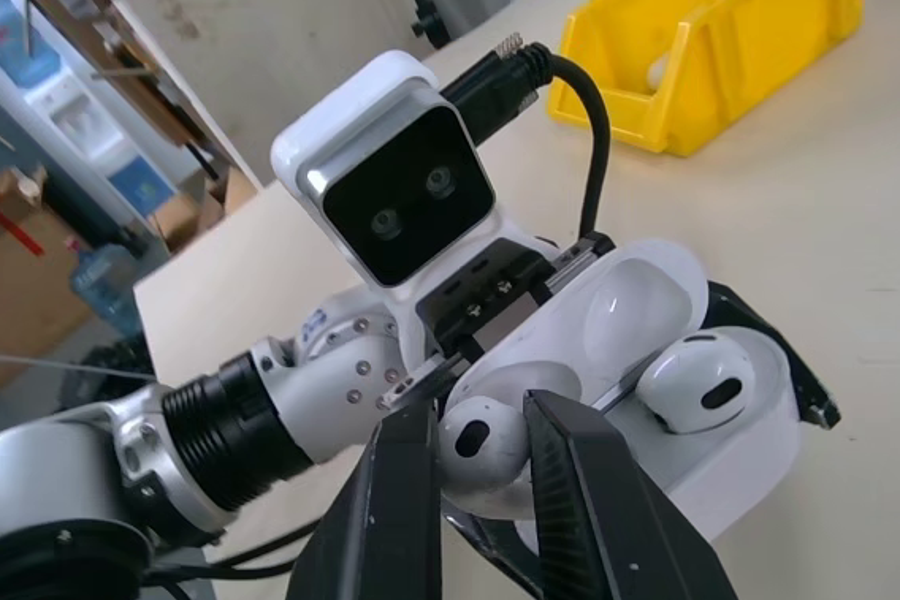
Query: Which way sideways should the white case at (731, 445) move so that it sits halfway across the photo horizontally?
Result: Left
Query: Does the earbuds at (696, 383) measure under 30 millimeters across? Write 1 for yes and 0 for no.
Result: 1
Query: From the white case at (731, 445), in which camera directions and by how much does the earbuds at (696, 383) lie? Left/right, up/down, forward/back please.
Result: Left by 7 millimeters; up by 11 millimeters; back by 2 millimeters
